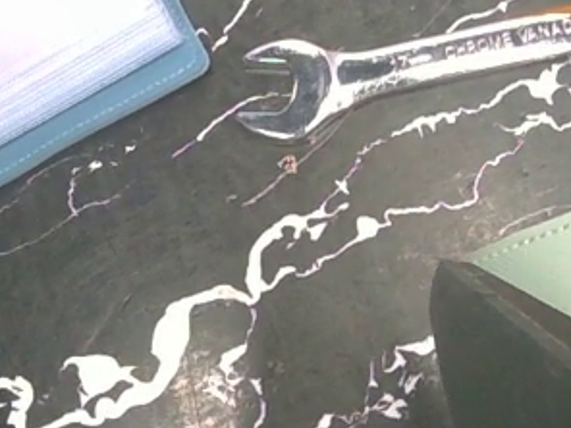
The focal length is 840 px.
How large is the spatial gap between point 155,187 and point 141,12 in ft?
0.189

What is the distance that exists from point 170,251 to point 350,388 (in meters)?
0.071

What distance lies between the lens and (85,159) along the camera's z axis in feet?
0.920

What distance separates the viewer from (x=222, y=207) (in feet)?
0.886

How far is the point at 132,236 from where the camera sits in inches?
10.75

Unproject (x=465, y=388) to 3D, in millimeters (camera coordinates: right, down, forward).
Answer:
(28, 27, 134)

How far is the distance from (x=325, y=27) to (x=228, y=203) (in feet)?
0.217

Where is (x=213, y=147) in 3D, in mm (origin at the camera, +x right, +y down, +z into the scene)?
(-24, -22, 274)

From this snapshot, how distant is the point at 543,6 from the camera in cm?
26.6

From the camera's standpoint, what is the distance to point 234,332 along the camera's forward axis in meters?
0.262

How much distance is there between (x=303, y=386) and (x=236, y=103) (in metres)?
0.093

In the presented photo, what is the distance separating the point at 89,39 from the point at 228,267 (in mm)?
87

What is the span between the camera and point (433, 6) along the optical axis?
0.272 meters

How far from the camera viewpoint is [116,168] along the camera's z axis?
0.278m

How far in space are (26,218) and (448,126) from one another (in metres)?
0.143

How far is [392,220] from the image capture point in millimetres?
261

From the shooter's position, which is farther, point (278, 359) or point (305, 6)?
point (305, 6)

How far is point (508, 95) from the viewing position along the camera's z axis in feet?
0.861

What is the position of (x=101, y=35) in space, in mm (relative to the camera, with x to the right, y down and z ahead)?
(-61, -58, 267)
